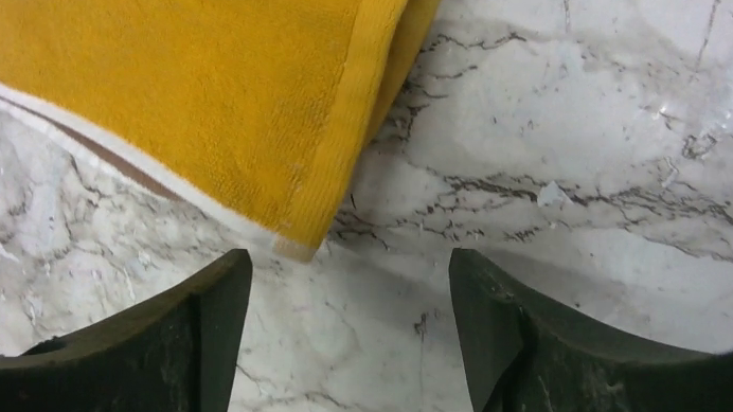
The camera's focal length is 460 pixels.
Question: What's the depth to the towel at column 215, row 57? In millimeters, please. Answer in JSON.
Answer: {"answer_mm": 169}

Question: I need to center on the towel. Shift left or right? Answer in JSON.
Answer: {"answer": "left"}

